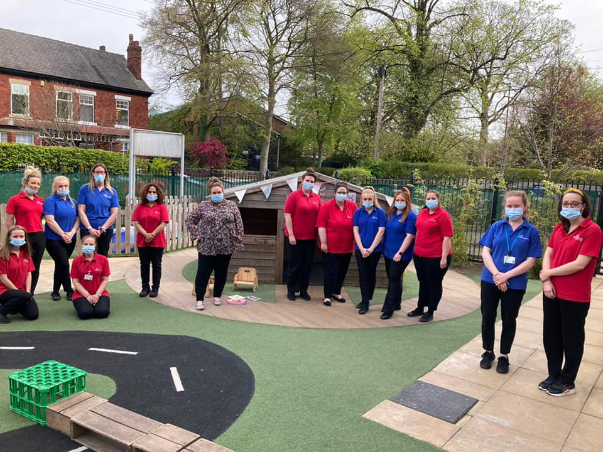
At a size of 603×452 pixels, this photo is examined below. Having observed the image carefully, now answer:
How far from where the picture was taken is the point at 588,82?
2008 cm

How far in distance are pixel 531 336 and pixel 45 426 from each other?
16.3ft

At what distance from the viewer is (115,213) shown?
613 centimetres

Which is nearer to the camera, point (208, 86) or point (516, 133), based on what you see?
point (516, 133)

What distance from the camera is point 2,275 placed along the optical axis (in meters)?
5.02

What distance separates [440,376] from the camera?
4.07m

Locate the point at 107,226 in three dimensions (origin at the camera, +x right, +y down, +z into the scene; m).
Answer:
(-2.63, 0.01, 6.12)

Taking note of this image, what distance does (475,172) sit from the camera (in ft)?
64.3

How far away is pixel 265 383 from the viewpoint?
379 cm

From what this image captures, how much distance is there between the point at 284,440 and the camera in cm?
294

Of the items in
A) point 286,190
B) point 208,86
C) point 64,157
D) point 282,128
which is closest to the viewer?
point 286,190

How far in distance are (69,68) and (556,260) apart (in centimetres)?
2840

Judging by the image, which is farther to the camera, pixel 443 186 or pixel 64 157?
pixel 64 157

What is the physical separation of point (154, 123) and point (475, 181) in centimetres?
2779

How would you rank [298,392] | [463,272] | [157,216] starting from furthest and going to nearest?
[463,272] > [157,216] > [298,392]

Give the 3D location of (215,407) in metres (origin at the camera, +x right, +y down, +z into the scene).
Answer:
(-0.64, 1.35, 3.35)

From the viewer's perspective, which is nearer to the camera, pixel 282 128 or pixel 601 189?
pixel 601 189

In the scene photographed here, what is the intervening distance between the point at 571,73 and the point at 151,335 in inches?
623

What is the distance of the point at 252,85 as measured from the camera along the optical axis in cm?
2600

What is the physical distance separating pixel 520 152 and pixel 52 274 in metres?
18.5

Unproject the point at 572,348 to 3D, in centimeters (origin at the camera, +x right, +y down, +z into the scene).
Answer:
(221, 100, 368)

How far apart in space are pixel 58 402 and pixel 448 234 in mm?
4180

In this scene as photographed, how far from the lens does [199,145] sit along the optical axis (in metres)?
27.3
